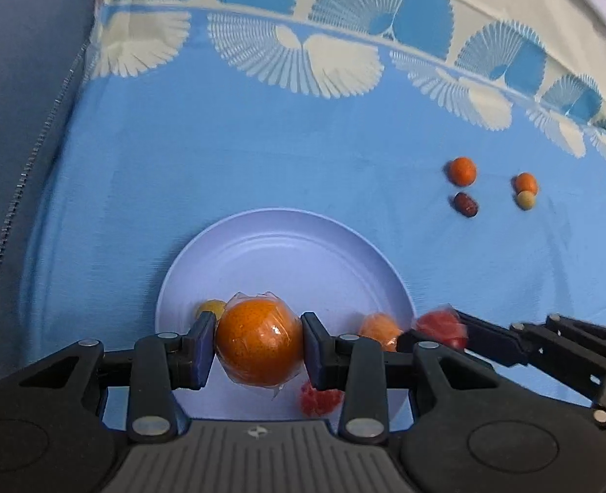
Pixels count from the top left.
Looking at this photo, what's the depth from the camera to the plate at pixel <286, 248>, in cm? Estimated at 29.9 centimetres.
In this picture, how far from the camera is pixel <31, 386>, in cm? It's about 6.3 centimetres away.
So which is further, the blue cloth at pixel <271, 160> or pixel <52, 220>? It's the blue cloth at pixel <271, 160>.
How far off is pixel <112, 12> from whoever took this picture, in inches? The depth is 14.5 inches.
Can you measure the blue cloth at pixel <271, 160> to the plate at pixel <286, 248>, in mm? I get 112 millimetres.
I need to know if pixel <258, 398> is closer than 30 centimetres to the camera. yes
